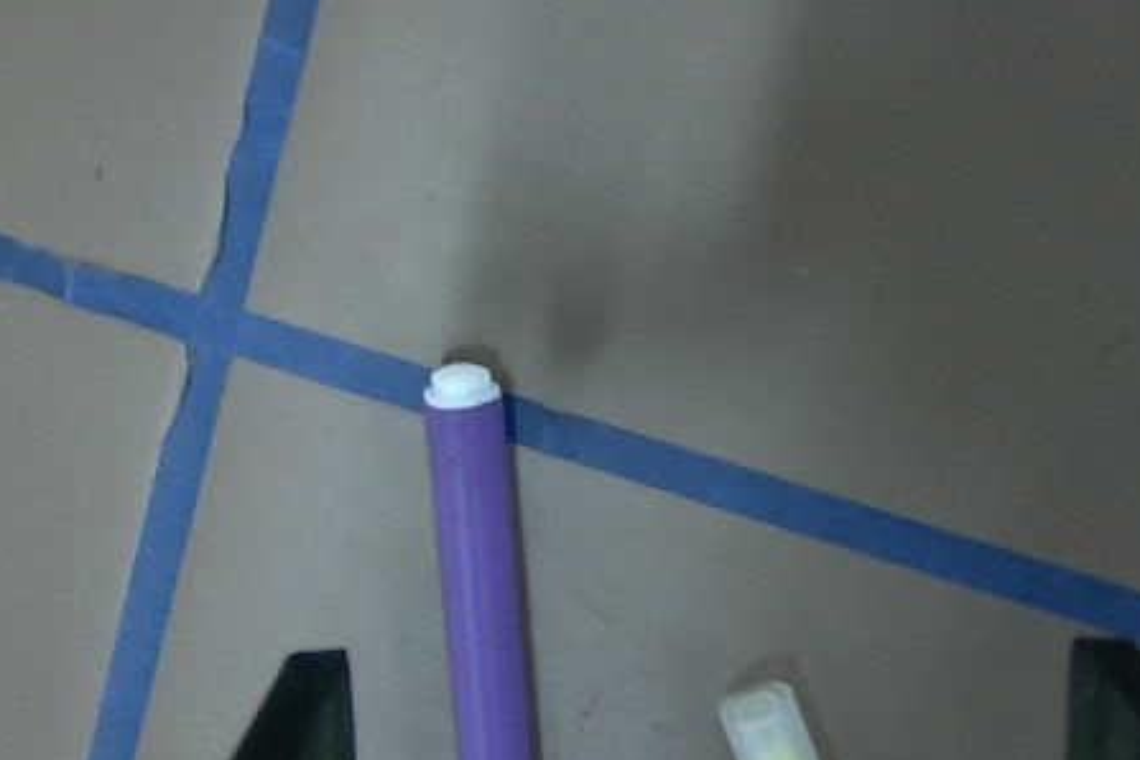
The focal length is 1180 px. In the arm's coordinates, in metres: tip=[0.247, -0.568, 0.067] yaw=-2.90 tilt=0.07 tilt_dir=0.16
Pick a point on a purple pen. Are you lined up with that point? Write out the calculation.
Purple pen: at (470, 465)
Spot straight below the gripper: (704, 492)
Offset right in the image ~ -0.045 m
Offset up in the image ~ 0.009 m
Image right, in the arm's axes = (cos(yaw), sin(yaw)) = (cos(-2.90), sin(-2.90)) = (-0.971, -0.239)
Image up, in the arm's axes = (-sin(yaw), cos(yaw)) = (0.239, -0.971)
Move = offset right * image right + offset up * image up = -0.045 * (-0.971, -0.239) + 0.009 * (0.239, -0.971) = (0.046, 0.002) m
Target = tip + move = (0.247, -0.568) + (0.046, 0.002) = (0.293, -0.566) m
Distance to move = sqrt(0.046**2 + 0.002**2) = 0.046 m
Lined up (within 0.02 m)? 0.046 >= 0.02, so no
